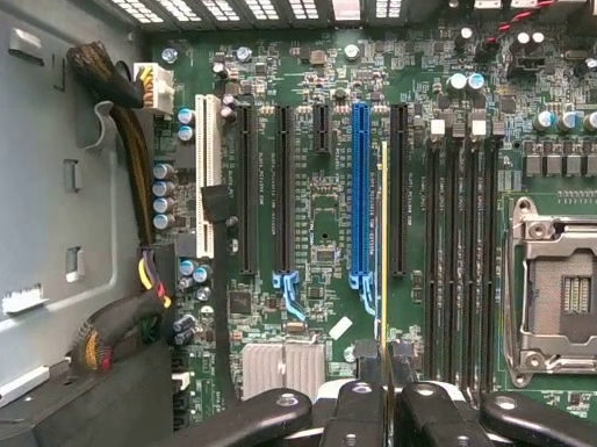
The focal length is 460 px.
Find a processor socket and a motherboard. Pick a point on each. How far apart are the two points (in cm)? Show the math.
Processor socket: pixel (576, 275), depth ≈ 24.1 cm
Motherboard: pixel (447, 193), depth ≈ 24.1 cm
Offset in the image plane ≈ 8.1 cm
Depth offset = 24.1 − 24.1 = 0.0 cm
Distance = √(offset in the image plane² + depth offset²) = √(8.1² + 0.0²) = 8.1 cm
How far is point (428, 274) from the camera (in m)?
0.25
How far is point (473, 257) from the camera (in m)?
0.24
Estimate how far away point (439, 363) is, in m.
0.25
